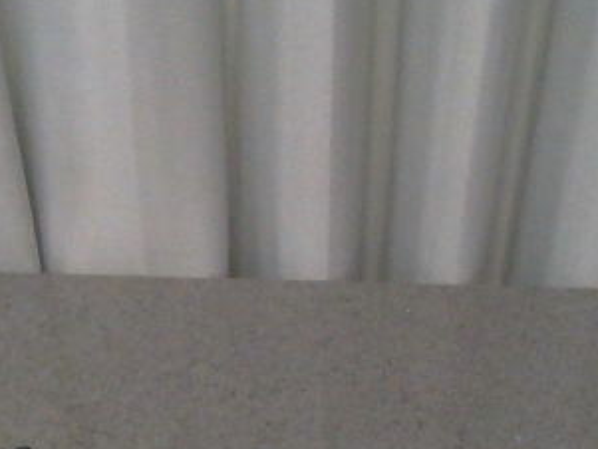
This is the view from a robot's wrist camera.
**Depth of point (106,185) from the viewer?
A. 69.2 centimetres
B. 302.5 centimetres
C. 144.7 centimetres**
A

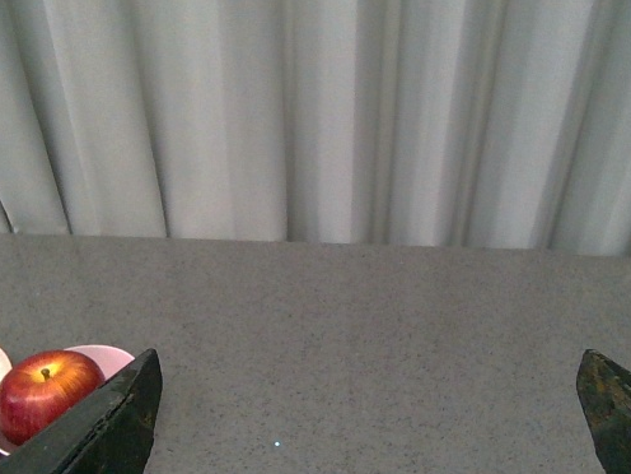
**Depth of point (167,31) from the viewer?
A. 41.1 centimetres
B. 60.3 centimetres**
B

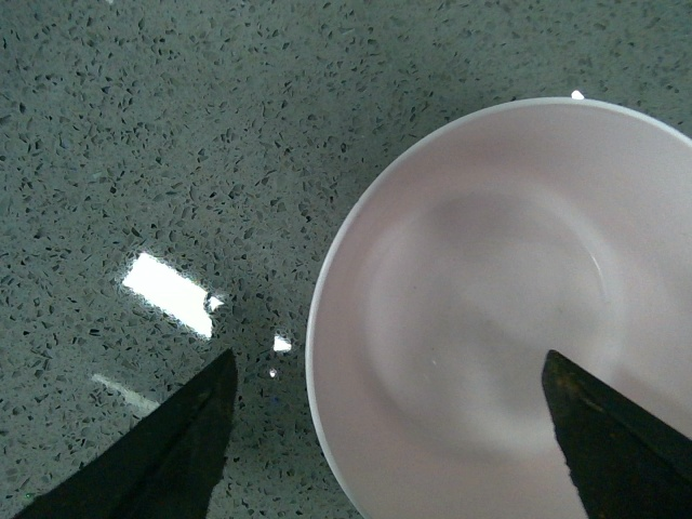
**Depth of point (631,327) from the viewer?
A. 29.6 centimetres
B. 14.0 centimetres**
B

